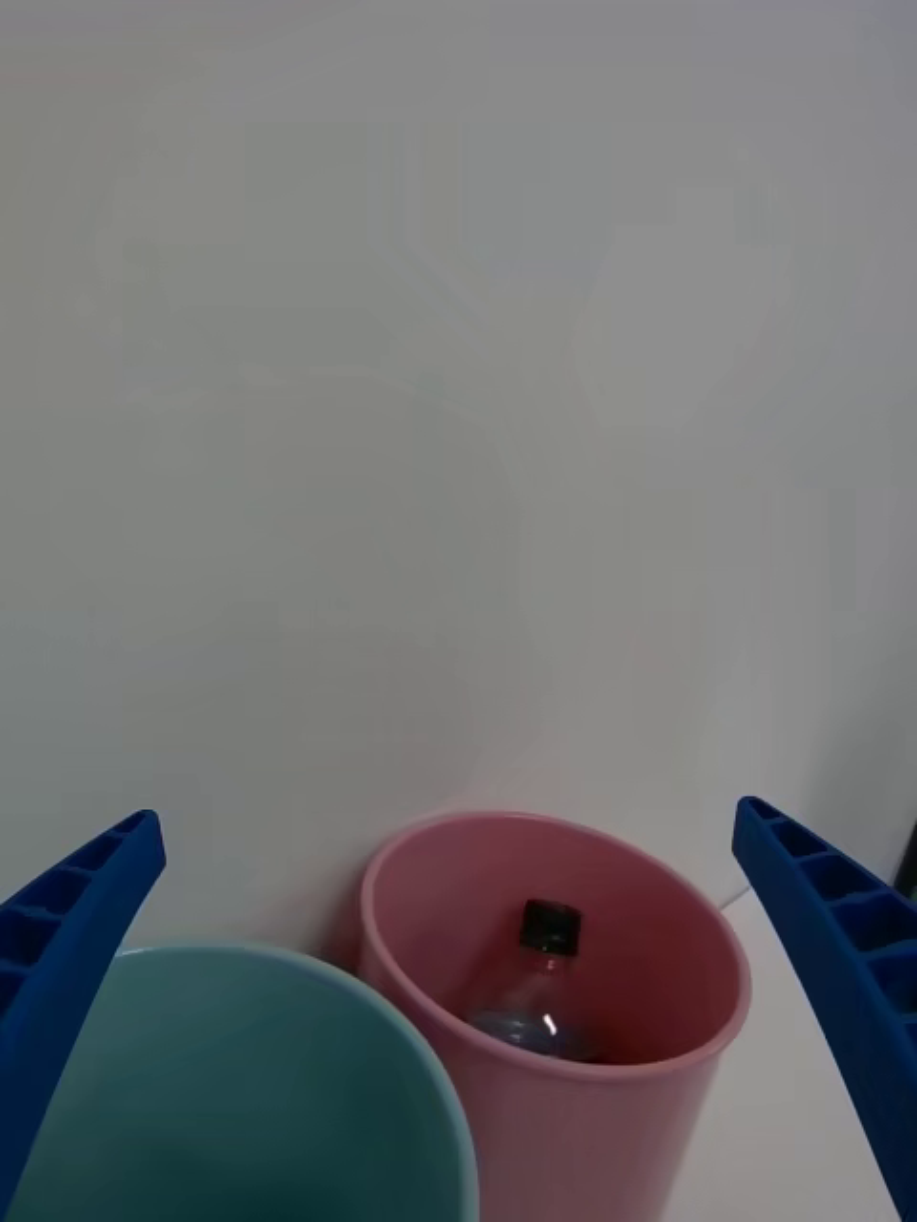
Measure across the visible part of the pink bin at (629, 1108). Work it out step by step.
True span ≈ 12.8 cm
Edges: (407, 1016), (746, 1016)
Span in pixels = 746 - 407 = 339 px
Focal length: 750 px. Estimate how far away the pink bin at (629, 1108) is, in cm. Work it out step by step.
Depth = focal length * true span / span in pixels = 750 * 12.8 / 339 = 28.3 cm
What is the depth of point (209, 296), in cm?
22.7
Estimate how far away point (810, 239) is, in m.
0.462
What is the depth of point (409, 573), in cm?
31.8
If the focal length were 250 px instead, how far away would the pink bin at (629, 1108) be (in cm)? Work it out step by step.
Depth = focal length * true span / span in pixels = 250 * 12.8 / 339 = 9.4 cm
